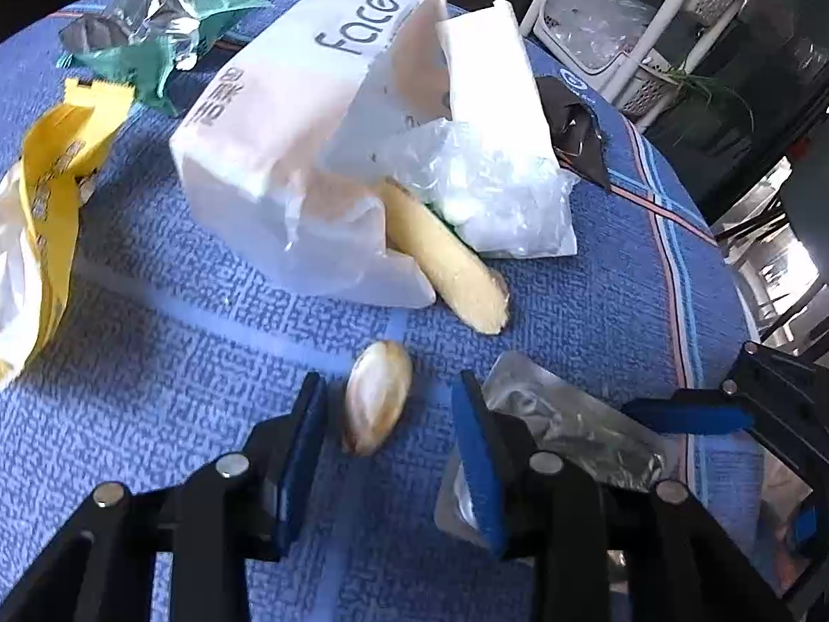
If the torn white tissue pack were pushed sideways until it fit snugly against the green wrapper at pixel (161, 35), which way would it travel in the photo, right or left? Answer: left
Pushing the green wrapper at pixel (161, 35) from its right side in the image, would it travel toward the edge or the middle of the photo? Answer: the edge
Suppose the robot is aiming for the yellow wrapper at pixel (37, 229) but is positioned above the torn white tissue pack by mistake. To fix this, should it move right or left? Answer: left
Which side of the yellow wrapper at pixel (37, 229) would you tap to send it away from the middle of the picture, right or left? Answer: right
